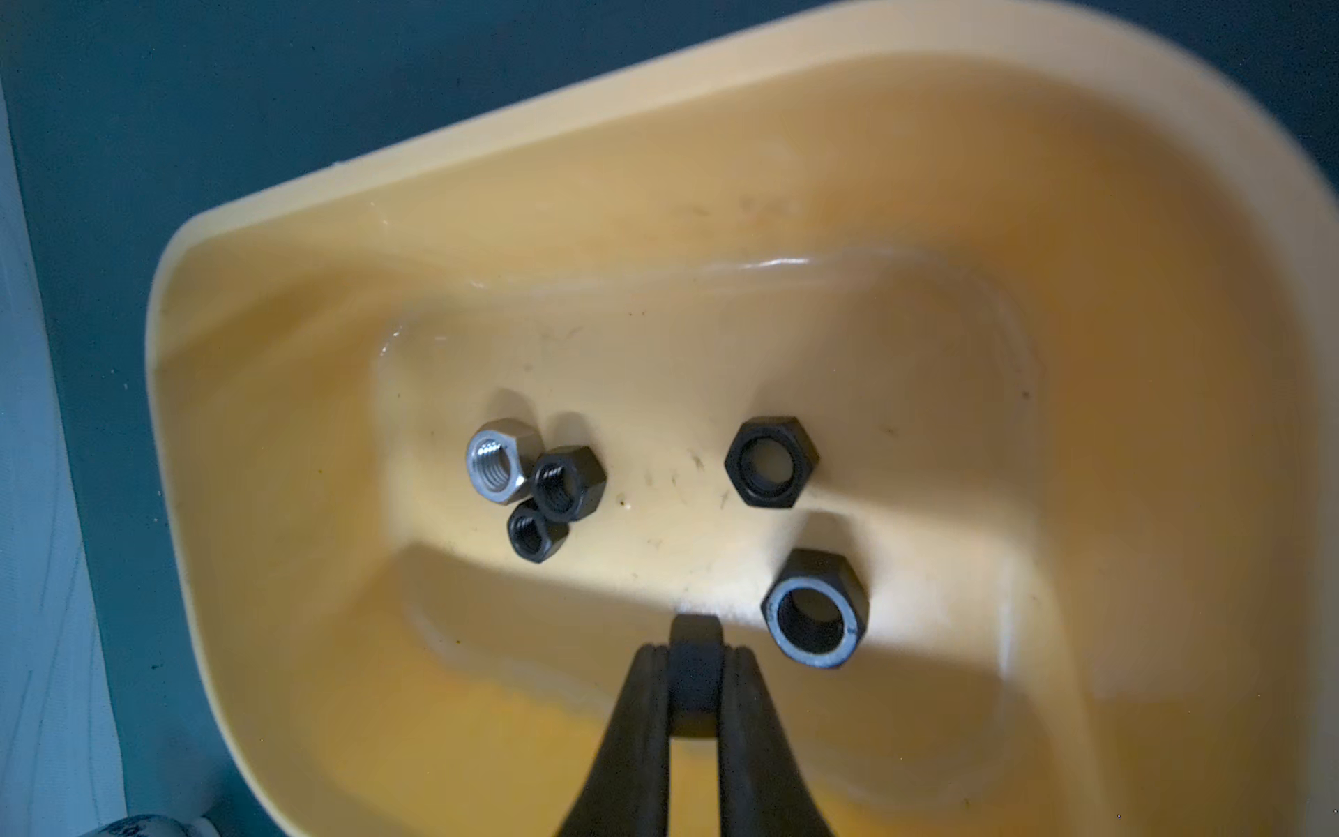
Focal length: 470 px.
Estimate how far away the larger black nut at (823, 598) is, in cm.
11.3
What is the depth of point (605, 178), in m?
0.090
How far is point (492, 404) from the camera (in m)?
0.170
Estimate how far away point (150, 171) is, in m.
0.259
